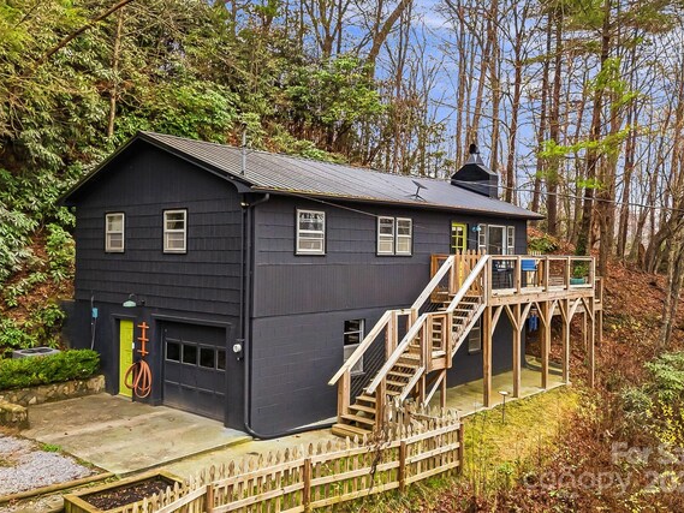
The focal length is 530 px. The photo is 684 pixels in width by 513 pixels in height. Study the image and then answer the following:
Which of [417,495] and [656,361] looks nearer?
[417,495]

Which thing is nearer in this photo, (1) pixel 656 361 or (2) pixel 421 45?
(1) pixel 656 361

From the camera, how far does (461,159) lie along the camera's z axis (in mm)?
30451

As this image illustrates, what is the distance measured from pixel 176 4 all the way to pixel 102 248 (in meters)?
13.5

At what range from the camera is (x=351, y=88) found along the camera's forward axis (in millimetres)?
26324

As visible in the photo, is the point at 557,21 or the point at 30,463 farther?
the point at 557,21

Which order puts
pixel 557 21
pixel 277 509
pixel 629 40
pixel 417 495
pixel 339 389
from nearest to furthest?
1. pixel 277 509
2. pixel 417 495
3. pixel 339 389
4. pixel 629 40
5. pixel 557 21

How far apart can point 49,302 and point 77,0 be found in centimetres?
1029

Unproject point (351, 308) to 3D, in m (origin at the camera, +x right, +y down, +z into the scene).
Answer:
(0.22, 1.15, 11.90)

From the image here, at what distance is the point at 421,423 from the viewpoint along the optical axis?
336 inches

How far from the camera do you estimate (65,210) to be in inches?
646

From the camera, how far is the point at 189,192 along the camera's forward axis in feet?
36.9

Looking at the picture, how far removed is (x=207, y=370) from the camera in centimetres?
1111

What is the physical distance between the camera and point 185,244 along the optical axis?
11.3 m

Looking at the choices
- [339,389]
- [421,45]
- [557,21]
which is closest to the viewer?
[339,389]

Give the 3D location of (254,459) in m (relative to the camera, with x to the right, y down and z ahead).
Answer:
(-1.43, 3.32, 8.76)

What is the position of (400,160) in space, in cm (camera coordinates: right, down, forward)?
(331, -540, 2996)

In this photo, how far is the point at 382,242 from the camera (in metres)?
12.7

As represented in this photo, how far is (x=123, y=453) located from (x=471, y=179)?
1442cm

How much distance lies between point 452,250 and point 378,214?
10.8 ft

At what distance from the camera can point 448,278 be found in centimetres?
1394

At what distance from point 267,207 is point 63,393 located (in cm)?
648

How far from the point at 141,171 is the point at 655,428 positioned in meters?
12.4
